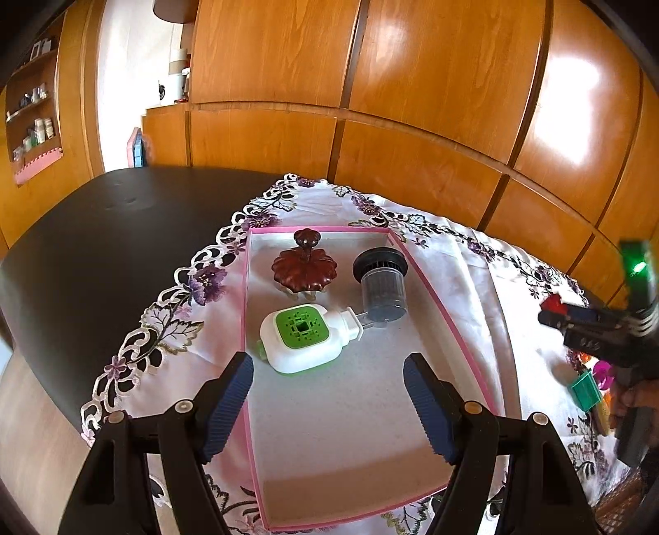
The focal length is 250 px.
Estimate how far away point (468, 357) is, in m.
0.196
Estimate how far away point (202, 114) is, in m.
0.444
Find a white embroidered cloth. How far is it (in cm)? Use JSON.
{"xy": [490, 287], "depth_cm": 33.4}
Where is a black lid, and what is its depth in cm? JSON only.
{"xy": [378, 257], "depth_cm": 24.0}
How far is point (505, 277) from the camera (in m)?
0.369
